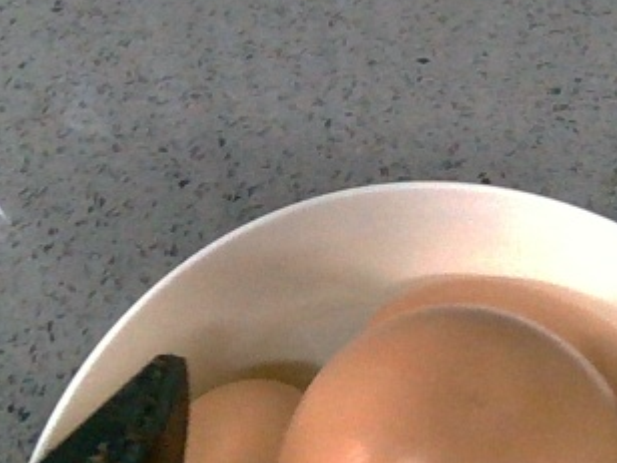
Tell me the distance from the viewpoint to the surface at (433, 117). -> 20.4 cm.
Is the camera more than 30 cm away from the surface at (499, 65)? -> No.
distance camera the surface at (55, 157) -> 20.4 cm.
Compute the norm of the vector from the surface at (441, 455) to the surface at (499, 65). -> 14.9 cm.
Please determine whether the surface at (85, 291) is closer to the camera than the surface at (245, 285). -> No.
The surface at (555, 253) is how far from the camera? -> 12.9 cm.
